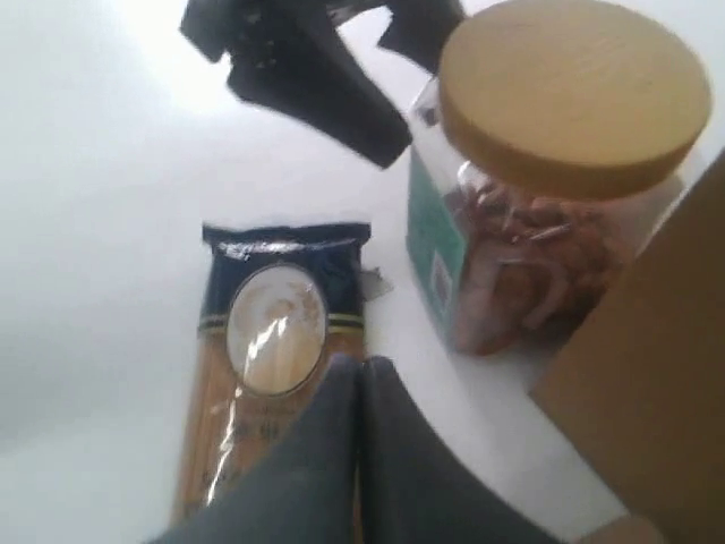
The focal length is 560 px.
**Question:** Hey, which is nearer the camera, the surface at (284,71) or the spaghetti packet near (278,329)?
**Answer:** surface at (284,71)

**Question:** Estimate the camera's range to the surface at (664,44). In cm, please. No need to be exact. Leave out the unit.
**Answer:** 18

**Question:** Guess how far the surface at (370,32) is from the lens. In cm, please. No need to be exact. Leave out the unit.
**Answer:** 47

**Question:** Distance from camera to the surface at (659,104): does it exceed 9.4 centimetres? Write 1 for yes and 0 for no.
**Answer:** 1

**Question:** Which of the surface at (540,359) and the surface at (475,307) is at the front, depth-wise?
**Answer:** surface at (475,307)

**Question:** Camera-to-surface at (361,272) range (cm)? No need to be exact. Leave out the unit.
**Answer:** 32

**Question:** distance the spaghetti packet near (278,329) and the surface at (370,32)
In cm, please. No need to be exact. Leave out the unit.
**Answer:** 29

